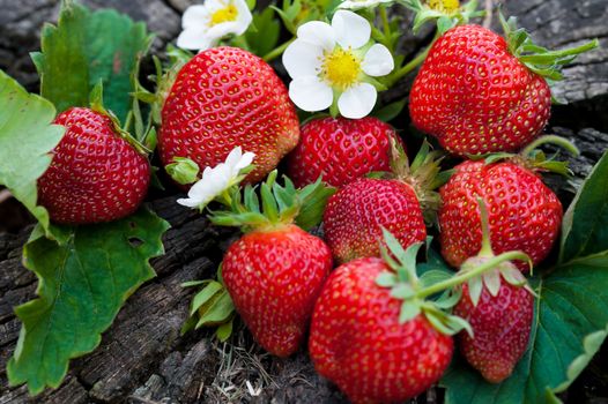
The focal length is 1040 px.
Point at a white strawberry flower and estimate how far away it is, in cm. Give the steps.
Location: (336, 65)
Endpoints: (289, 88), (383, 45)
Span in pixels = sqrt((383 - 289)^2 + (88 - 45)^2) = 103 px
Physical span: about 2.7 cm
Depth = focal length * physical span / span in pixels = 1040 * 2.7 / 103 = 27.3 cm
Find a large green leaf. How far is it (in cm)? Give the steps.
Location: (79, 292)
Endpoints: (12, 382), (143, 209)
Span in pixels = sqrt((143 - 12)^2 + (382 - 209)^2) = 217 px
Physical span: about 5.4 cm
Depth = focal length * physical span / span in pixels = 1040 * 5.4 / 217 = 25.9 cm
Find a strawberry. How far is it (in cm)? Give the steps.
Location: (486, 89)
Endpoints: (412, 114), (594, 45)
Span in pixels = sqrt((594 - 412)^2 + (114 - 45)^2) = 195 px
Physical span: about 4.9 cm
Depth = focal length * physical span / span in pixels = 1040 * 4.9 / 195 = 26.1 cm
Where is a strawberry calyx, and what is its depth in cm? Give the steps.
Location: (273, 206)
Endpoints: (209, 214), (334, 192)
Span in pixels = sqrt((334 - 209)^2 + (214 - 192)^2) = 127 px
Physical span: about 3.1 cm
Depth = focal length * physical span / span in pixels = 1040 * 3.1 / 127 = 25.4 cm
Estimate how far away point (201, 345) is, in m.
0.265
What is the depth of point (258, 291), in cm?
24.3
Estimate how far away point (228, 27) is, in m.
0.289
